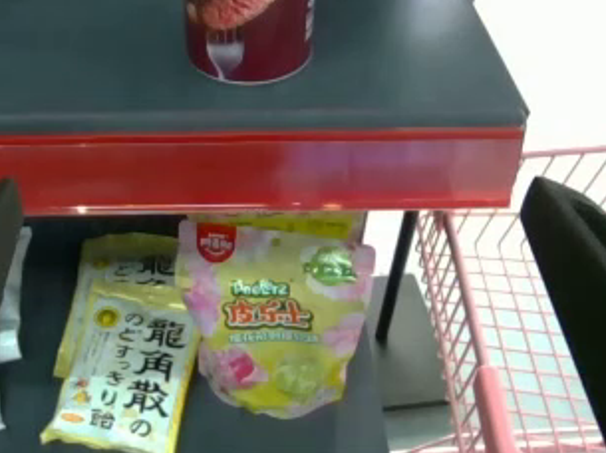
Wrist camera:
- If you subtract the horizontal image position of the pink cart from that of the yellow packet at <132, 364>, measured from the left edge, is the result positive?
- no
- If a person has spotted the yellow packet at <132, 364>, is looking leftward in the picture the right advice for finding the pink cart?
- no
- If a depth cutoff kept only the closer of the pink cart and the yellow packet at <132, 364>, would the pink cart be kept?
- yes
